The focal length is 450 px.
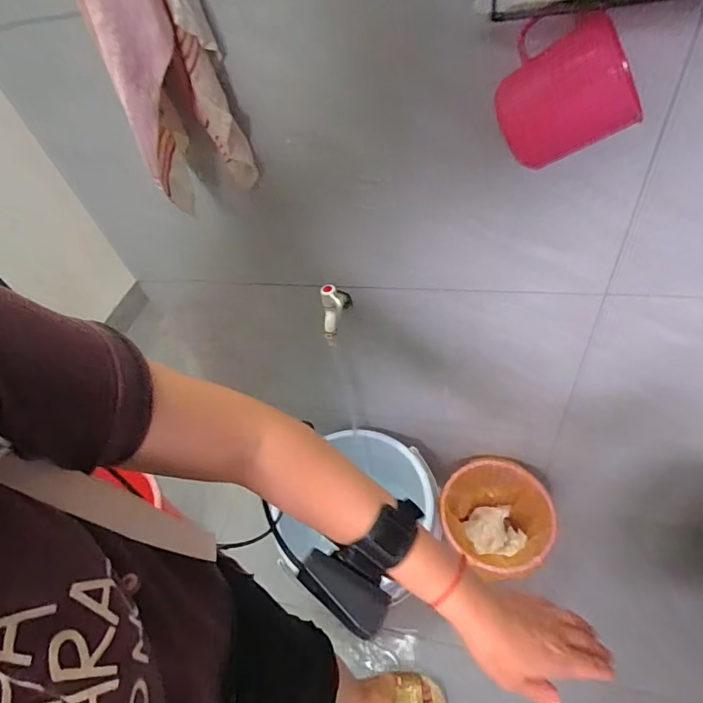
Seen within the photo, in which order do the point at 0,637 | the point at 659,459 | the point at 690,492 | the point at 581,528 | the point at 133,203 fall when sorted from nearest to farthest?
the point at 0,637
the point at 133,203
the point at 659,459
the point at 690,492
the point at 581,528

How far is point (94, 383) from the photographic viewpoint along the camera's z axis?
0.821ft

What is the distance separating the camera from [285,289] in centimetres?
77.2

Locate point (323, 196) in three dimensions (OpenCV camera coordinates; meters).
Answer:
(-0.039, -0.215, 0.626)

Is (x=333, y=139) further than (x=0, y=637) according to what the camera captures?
Yes

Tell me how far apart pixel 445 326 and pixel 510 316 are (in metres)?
0.11

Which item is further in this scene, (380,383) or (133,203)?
(380,383)

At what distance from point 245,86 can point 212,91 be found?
0.04 meters

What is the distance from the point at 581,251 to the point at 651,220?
0.269ft

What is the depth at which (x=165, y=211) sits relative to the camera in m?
0.71

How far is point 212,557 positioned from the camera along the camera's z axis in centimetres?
42.3

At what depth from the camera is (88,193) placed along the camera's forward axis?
70.9 centimetres

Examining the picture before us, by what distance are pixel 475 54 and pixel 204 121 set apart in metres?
0.30

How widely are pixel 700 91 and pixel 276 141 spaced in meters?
0.45

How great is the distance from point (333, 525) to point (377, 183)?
0.44 meters

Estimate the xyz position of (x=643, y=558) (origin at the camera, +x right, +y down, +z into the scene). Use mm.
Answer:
(688, 489, 1060)

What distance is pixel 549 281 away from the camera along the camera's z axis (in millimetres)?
638

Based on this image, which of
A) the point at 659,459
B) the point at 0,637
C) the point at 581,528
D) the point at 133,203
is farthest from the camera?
the point at 581,528

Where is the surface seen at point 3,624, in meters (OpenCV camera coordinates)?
(-0.141, 0.111, 0.183)

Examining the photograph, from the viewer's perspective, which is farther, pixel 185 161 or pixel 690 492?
pixel 690 492

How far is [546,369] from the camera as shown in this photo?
2.616 ft

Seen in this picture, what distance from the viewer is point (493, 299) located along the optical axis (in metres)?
0.69

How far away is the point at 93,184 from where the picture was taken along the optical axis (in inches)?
27.34
